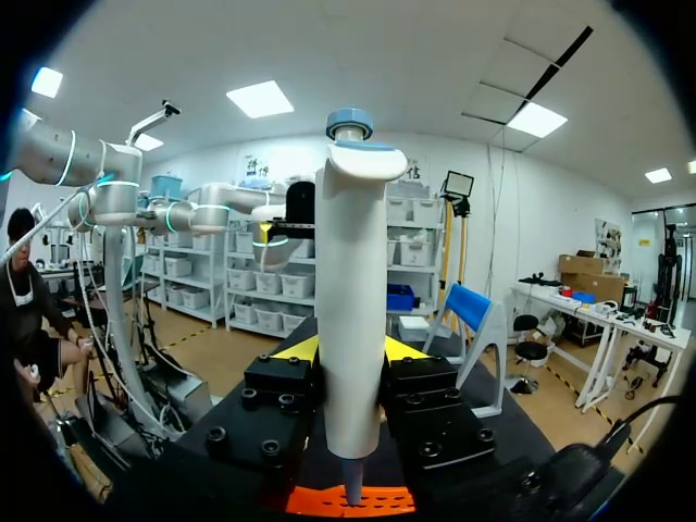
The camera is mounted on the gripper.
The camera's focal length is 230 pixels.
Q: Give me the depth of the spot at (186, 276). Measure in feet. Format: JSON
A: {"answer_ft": 9}
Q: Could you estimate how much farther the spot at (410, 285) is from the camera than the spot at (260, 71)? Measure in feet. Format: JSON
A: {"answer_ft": 4}
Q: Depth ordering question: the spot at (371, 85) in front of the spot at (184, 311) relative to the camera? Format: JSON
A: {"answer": true}
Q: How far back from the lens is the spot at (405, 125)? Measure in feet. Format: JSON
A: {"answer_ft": 8}
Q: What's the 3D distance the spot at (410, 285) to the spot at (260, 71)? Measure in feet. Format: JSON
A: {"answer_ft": 9}
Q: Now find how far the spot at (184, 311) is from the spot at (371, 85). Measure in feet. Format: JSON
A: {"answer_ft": 12}
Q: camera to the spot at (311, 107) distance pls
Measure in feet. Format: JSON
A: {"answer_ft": 7}
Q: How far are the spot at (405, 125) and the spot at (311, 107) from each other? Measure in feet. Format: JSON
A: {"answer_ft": 4}
